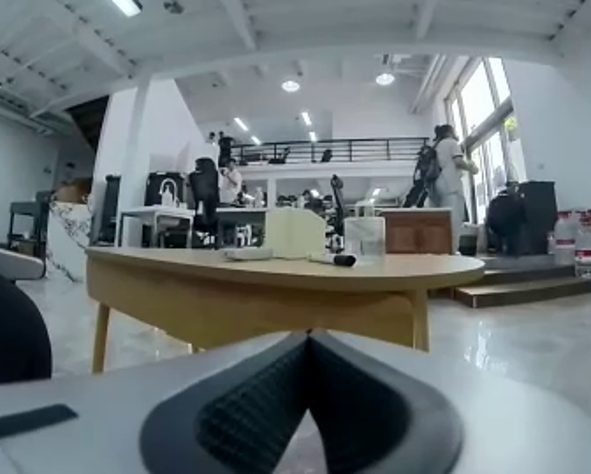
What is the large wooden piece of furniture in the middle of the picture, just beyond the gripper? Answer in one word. Table
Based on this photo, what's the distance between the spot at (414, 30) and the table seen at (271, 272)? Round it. around 3.4 m
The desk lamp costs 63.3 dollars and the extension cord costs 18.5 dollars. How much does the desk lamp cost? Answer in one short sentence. The desk lamp costs 63.3 dollars.
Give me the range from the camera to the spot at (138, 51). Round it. around 2.8 m
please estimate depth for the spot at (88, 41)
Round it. around 2.3 m
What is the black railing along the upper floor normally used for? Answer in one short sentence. It keeps people from falling off the edge of the upper floor.
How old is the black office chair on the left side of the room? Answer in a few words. Can't tell from the photo.
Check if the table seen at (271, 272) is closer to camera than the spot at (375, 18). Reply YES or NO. YES
